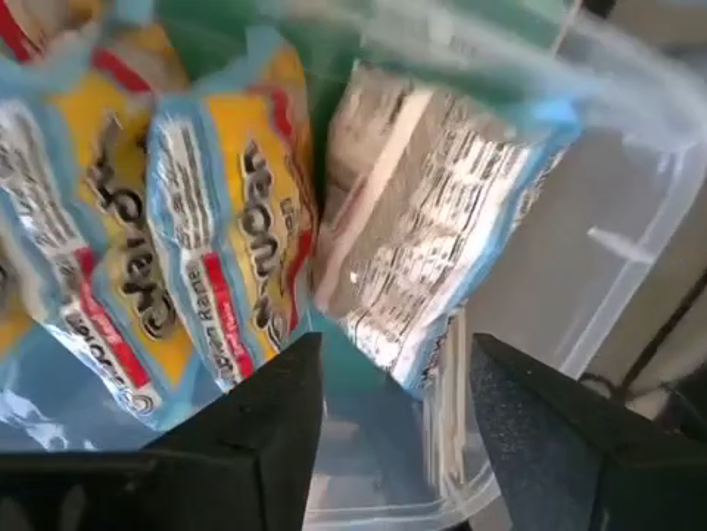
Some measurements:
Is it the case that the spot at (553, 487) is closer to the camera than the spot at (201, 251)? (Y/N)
Y.
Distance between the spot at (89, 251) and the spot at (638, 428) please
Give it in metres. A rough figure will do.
0.15 meters.
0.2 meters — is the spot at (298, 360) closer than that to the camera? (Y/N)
Y.
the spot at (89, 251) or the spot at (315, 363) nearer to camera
The spot at (315, 363).
